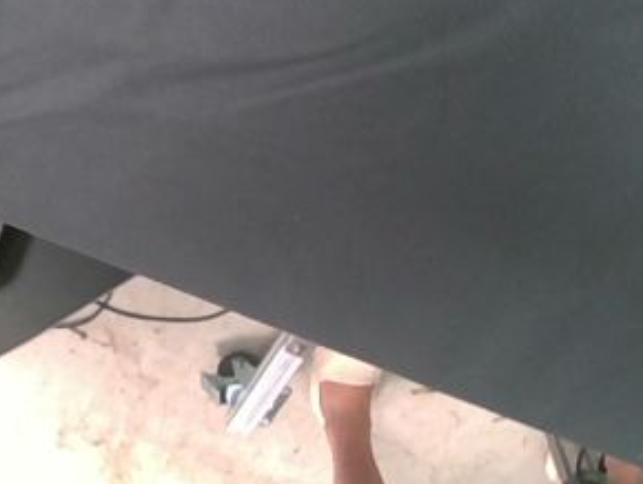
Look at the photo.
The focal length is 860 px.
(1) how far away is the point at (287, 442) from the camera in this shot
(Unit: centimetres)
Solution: approx. 154.4 centimetres
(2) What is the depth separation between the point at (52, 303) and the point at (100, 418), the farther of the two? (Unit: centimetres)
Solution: approx. 55.5 centimetres
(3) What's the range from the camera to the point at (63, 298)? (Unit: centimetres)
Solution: approx. 94.3 centimetres
